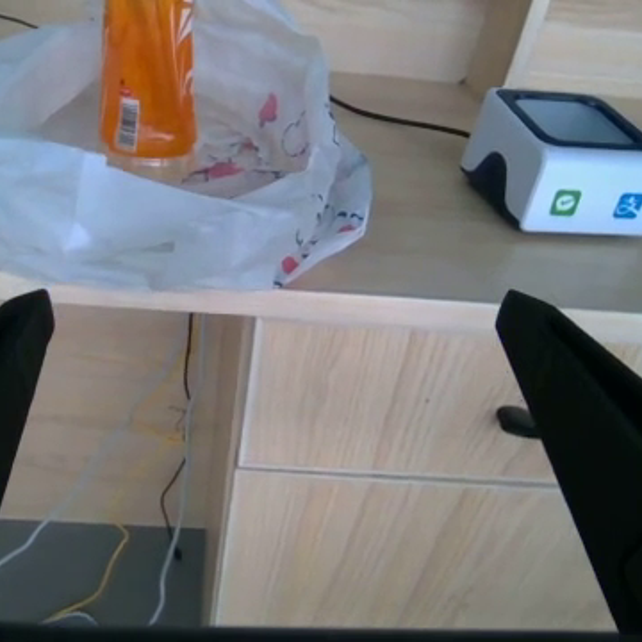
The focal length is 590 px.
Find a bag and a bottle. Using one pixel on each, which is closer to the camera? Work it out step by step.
Bag: pixel (49, 214), depth ≈ 21.3 cm
Bottle: pixel (148, 131), depth ≈ 39.2 cm
Compare the depths: 21.3 < 39.2
Closer to the camera: bag
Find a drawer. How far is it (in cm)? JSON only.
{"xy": [373, 400], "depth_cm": 37.1}
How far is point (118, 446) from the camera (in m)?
1.06
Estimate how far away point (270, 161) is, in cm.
44.9
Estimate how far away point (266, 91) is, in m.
0.47
